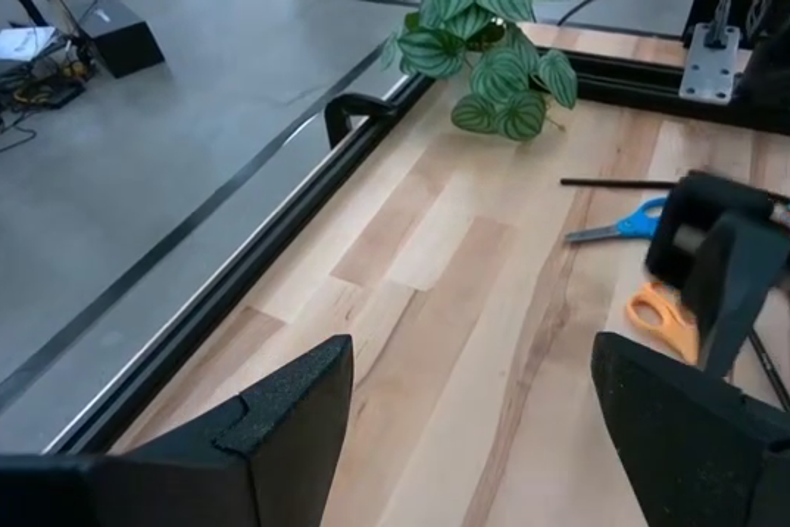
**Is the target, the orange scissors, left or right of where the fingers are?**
Right.

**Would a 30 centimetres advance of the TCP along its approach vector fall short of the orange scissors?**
No.

